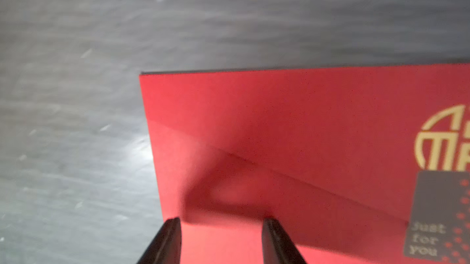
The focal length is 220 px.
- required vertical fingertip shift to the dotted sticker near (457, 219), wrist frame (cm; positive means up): +2.2
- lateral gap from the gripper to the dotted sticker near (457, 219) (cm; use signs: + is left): -7.7
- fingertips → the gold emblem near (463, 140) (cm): 8.7
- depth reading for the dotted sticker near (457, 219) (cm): 7.4
